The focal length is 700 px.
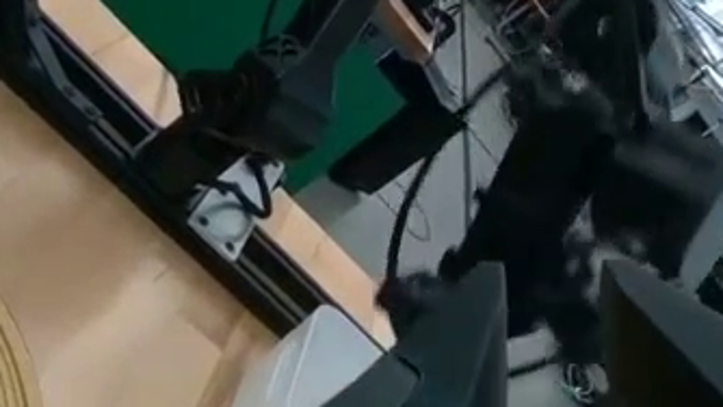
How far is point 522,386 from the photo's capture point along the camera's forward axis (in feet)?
10.299

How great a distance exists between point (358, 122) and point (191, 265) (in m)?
1.316

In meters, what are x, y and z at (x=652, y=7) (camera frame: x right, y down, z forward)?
(0.168, -0.114, 0.382)

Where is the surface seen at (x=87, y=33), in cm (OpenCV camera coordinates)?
(-23.7, -15.1, 65.7)

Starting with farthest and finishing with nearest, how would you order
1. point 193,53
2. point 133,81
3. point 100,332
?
point 193,53
point 133,81
point 100,332

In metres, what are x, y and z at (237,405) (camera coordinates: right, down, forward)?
(-0.085, 0.143, 0.522)

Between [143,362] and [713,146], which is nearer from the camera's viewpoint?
[713,146]

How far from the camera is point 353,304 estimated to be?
2.463 feet

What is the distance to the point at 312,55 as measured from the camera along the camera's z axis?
0.535m

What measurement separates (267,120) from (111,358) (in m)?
0.191

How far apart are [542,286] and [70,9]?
49.3 centimetres

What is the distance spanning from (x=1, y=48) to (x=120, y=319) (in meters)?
0.216

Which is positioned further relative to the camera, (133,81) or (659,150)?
(133,81)

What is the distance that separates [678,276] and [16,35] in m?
0.479

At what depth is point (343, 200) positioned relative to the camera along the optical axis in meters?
2.844

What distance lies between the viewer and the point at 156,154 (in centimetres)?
57.7

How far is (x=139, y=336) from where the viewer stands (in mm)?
509

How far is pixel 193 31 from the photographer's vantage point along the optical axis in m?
1.711

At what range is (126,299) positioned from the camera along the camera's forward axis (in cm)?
52.1

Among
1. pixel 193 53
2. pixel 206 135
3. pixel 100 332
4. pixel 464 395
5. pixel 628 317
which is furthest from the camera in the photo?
pixel 193 53

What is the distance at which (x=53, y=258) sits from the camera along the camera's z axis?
19.43 inches

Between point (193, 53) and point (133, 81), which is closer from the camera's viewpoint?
point (133, 81)

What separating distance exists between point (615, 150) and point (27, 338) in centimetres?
35.5
